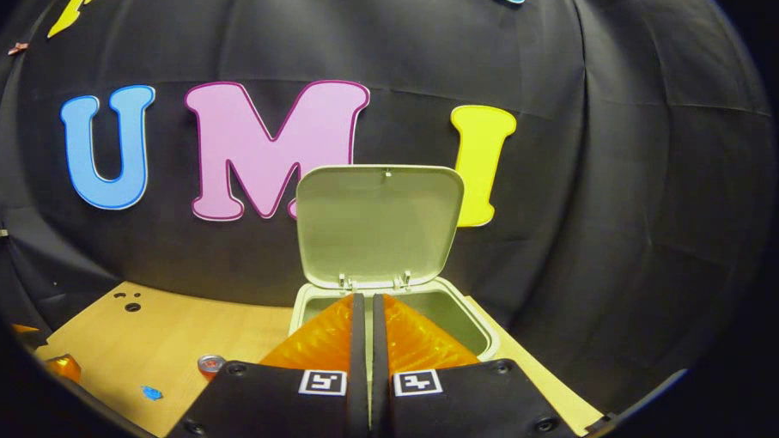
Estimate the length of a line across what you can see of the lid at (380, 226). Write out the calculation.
Actual span ≈ 19.8 cm
Edge pixels: (297, 226), (456, 226)
Span in the image = 456 - 297 = 159 px
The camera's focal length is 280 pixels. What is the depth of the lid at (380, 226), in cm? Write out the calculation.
Distance from the camera = focal length × actual span / span in the image = 280 × 19.8 / 159 = 34.9 cm
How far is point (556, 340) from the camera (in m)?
0.556
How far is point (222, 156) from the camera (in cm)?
46.7
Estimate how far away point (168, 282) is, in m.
0.587
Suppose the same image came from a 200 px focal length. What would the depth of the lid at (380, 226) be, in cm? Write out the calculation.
Distance from the camera = focal length × actual span / span in the image = 200 × 19.8 / 159 = 24.9 cm
